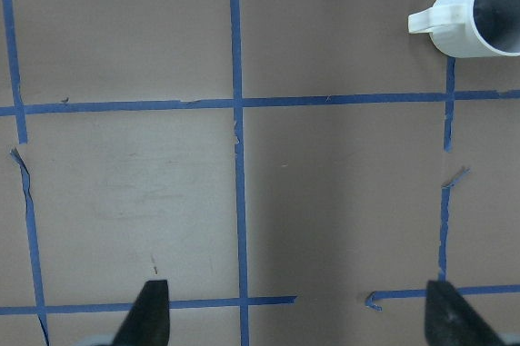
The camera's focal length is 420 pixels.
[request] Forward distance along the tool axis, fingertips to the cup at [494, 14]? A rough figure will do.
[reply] Approximately 31 centimetres.
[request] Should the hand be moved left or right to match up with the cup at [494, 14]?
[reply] Right.
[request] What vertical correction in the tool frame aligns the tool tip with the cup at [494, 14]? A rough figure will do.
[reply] Up 16 centimetres.
